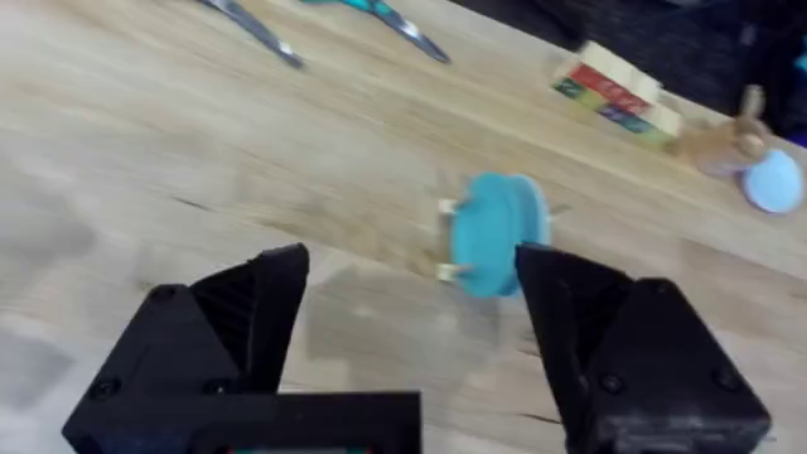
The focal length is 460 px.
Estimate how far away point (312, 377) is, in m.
0.432
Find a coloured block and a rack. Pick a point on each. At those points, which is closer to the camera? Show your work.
Coloured block: pixel (619, 87), depth ~ 49.6 cm
Rack: pixel (489, 237), depth ~ 41.0 cm
Compare the depths: 41.0 < 49.6
Closer: rack
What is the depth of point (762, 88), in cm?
172.5
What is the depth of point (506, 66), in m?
0.536
